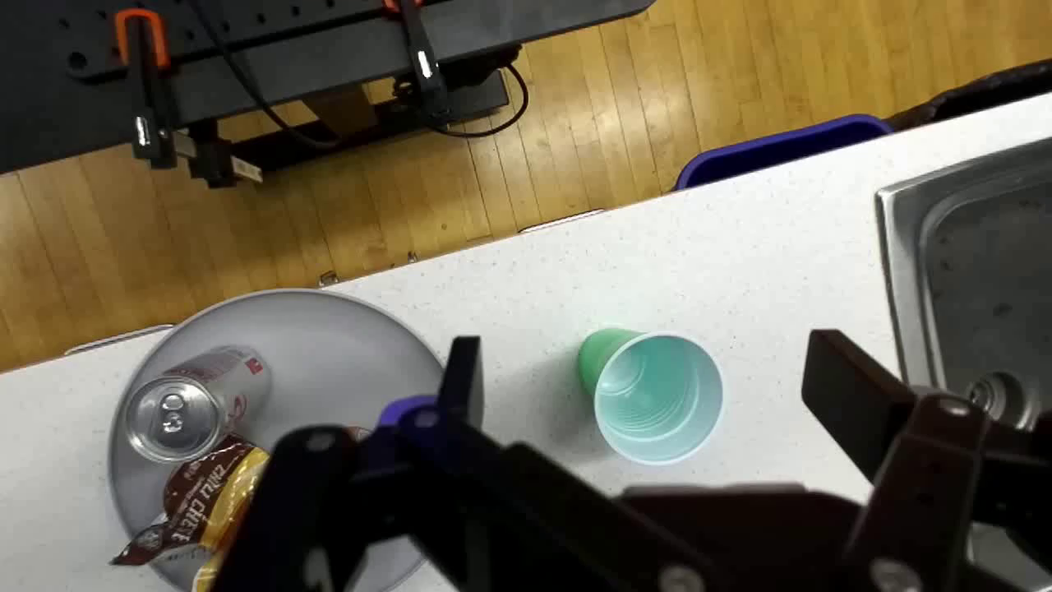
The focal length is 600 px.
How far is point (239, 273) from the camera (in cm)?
126.6
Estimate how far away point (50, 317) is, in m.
1.218
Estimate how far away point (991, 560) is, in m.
0.572
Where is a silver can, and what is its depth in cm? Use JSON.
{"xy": [184, 409], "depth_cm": 36.0}
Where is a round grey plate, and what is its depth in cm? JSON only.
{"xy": [352, 363], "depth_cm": 47.5}
